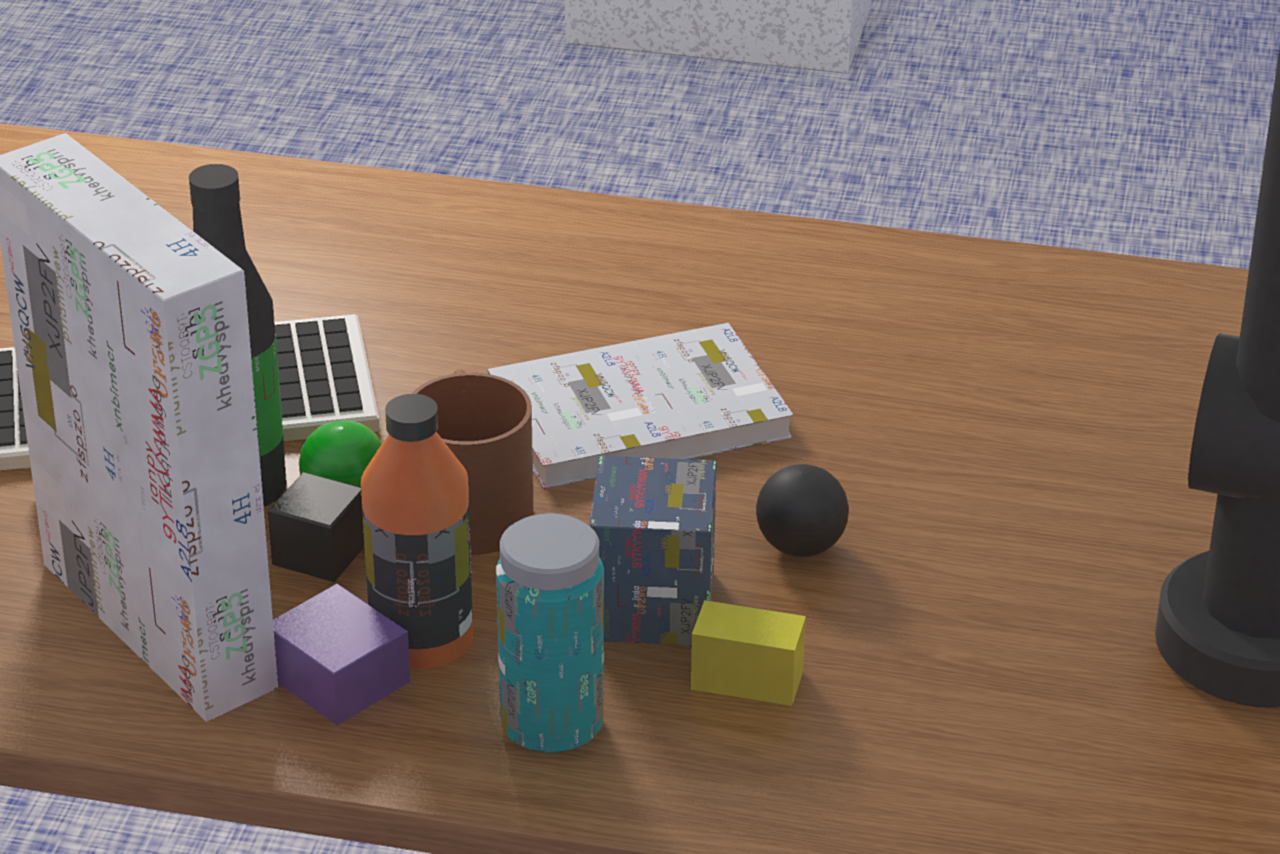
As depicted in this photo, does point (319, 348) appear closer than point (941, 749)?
No

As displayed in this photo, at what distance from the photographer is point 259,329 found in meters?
1.824

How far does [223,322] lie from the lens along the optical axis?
1588 mm

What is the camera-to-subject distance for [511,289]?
2.113 m

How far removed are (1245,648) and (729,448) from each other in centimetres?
38.8

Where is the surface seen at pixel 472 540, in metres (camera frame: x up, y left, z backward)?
(-0.071, 0.105, -1.849)

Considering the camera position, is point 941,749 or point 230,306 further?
point 941,749

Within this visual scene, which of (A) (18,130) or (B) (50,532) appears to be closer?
(B) (50,532)

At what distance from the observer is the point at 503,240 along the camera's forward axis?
2169 mm

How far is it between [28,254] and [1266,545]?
730mm

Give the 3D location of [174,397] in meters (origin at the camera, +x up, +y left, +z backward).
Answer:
(0.016, 0.251, -1.590)

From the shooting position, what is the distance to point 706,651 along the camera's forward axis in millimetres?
1730

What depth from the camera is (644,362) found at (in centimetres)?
200.2

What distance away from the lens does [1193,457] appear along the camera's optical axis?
167.0 centimetres

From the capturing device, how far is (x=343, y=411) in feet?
6.430

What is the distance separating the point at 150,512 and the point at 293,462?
0.269 m

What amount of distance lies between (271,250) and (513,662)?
590mm

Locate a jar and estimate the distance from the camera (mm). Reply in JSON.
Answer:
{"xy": [550, 633], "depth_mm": 1643}

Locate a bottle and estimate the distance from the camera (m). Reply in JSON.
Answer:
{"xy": [419, 534], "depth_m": 1.706}
